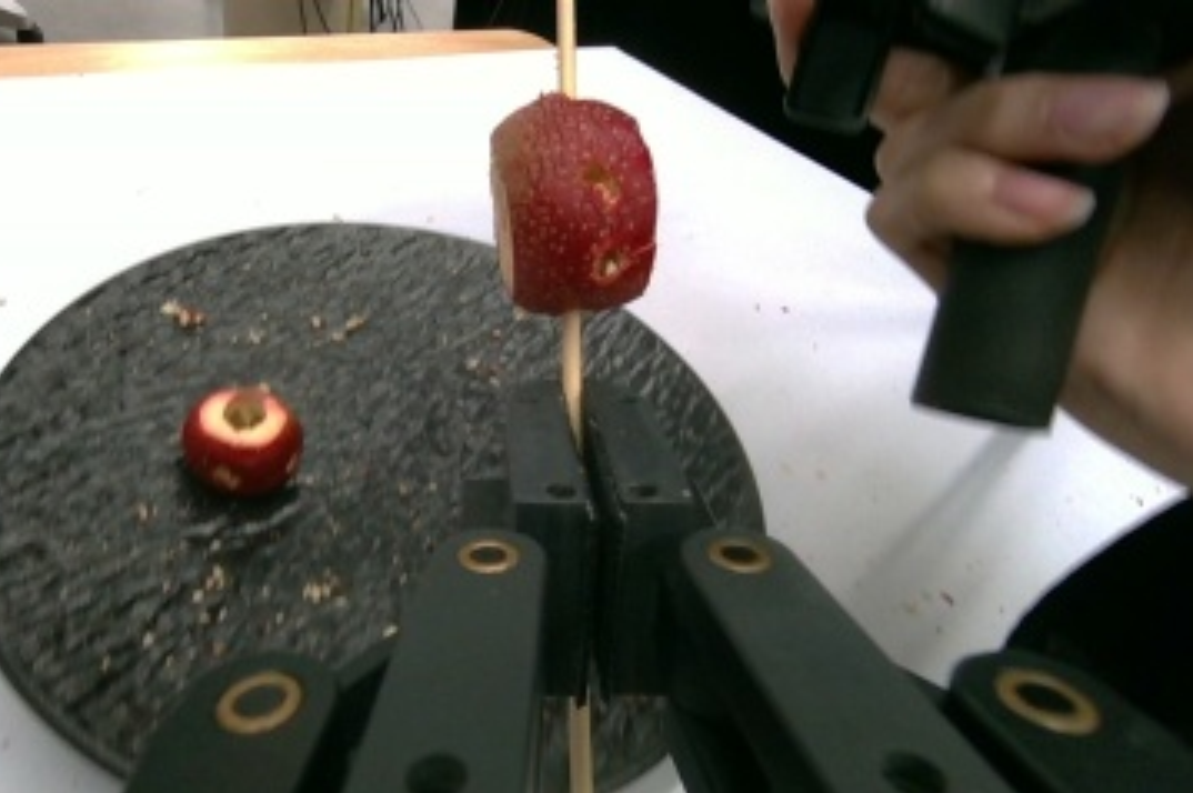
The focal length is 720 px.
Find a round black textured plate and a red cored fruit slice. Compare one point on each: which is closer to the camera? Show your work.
Round black textured plate: at (134, 574), depth ≈ 16.2 cm
Red cored fruit slice: at (571, 161), depth ≈ 8.5 cm
Compare the depths: 8.5 < 16.2
Closer to the camera: red cored fruit slice
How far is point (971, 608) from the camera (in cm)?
22.5
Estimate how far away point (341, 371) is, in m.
0.23
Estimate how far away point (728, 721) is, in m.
0.07
